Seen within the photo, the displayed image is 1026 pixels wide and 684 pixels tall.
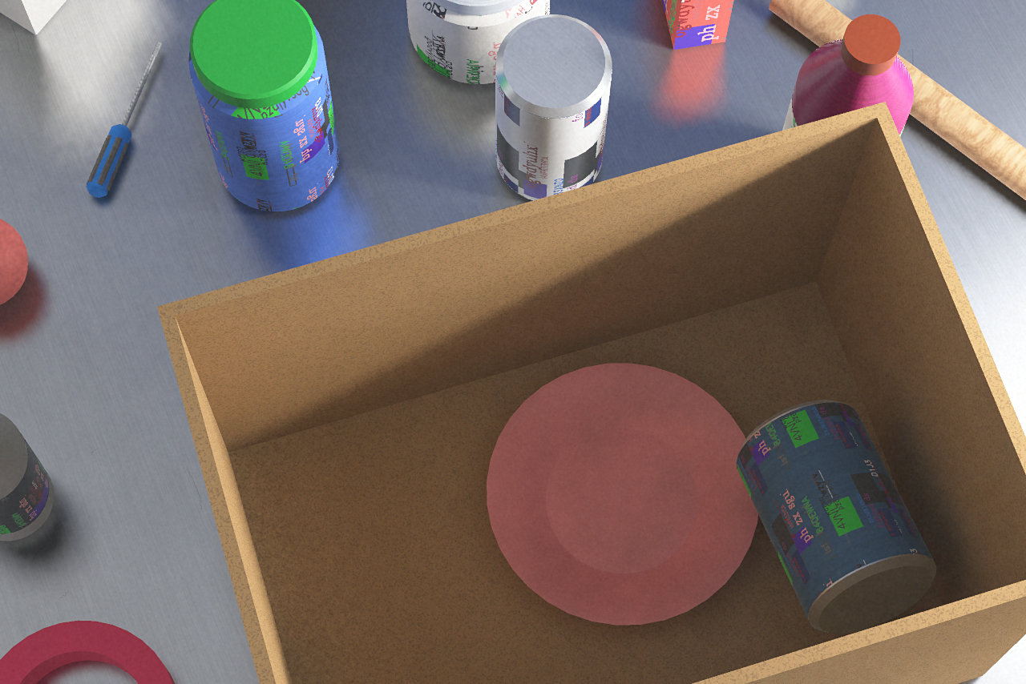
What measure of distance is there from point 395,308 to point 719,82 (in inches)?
12.71

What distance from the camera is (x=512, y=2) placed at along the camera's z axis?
48.63 inches

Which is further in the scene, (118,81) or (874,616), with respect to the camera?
(118,81)

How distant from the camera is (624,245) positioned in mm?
1119

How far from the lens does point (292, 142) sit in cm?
120.0

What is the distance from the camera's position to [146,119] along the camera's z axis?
4.286ft

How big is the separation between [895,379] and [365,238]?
0.33 m

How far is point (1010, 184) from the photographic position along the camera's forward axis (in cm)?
127.9

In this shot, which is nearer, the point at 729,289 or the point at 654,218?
the point at 654,218

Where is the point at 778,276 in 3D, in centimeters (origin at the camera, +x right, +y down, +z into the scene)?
(15.7, -3.8, 123.9)

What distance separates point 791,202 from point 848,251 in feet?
0.21

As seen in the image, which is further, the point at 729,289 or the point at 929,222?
the point at 729,289

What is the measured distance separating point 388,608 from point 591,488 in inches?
5.35

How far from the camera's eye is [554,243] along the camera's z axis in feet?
3.57

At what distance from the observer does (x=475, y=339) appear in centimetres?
118.0

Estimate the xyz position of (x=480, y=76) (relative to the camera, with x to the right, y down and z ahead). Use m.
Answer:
(-0.020, -0.164, 1.301)

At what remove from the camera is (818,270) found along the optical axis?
1.25 metres

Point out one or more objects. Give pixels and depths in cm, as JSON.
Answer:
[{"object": "screwdriver", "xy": [115, 144], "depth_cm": 128.4}]
